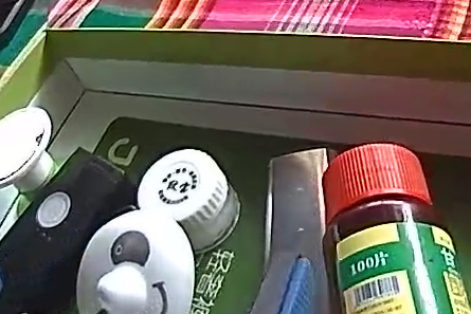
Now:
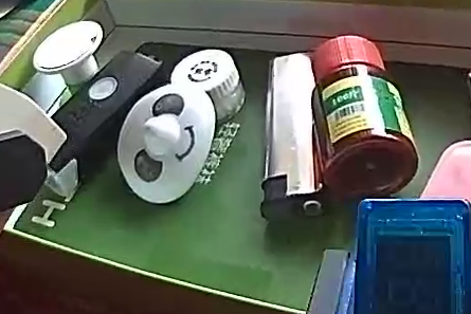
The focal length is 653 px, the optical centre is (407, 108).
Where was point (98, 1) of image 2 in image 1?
[58, 66]
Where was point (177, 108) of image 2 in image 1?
[141, 254]
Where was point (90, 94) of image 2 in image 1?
[38, 219]
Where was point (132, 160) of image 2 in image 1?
out of view
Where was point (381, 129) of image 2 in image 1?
out of view
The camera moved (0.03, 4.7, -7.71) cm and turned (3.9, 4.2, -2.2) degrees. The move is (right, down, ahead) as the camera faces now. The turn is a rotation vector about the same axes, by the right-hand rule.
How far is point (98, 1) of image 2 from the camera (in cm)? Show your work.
Same point in image 1: (58, 66)
Lens distortion: too large to triangulate
Depth by eye ≈ 30.1 cm
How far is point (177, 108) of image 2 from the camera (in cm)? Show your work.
Same point in image 1: (141, 254)
Lens distortion: too large to triangulate
Depth by eye ≈ 22.9 cm
